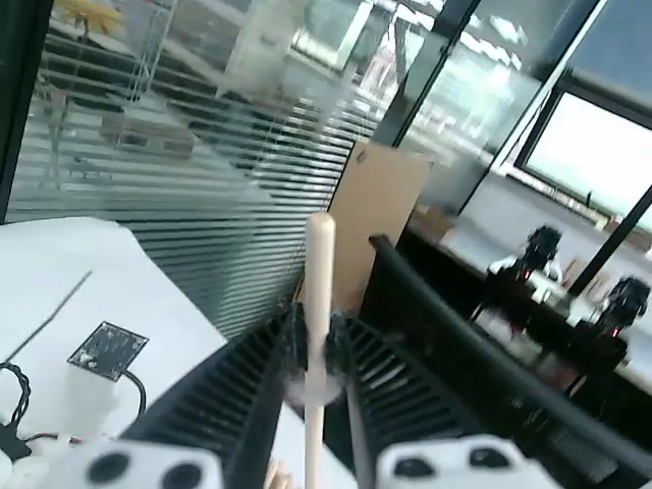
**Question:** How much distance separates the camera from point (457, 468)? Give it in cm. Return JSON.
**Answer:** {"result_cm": 7.2}

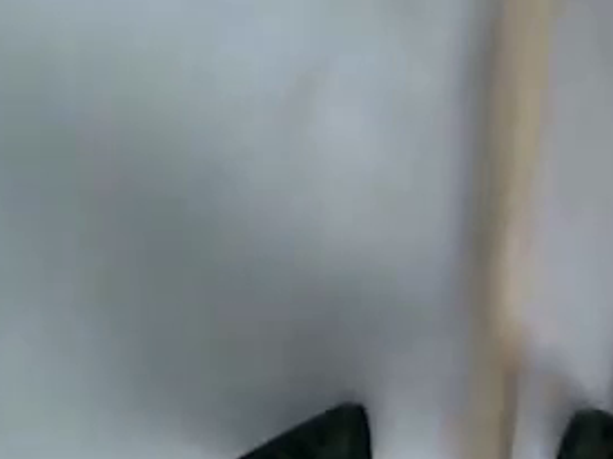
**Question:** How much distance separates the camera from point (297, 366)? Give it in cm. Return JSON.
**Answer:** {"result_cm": 12.3}

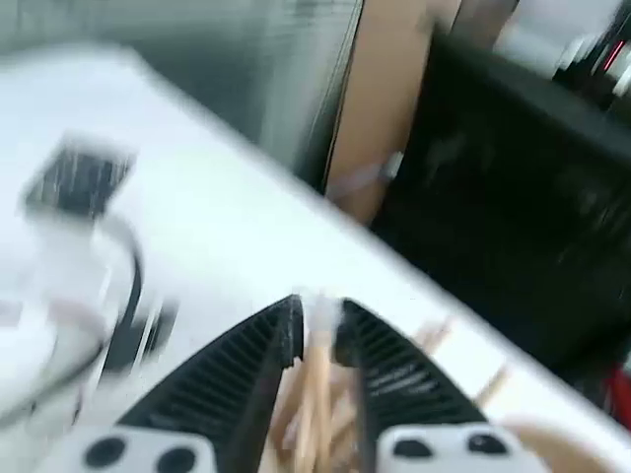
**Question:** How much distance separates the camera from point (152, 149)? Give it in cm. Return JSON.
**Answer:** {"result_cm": 48.0}

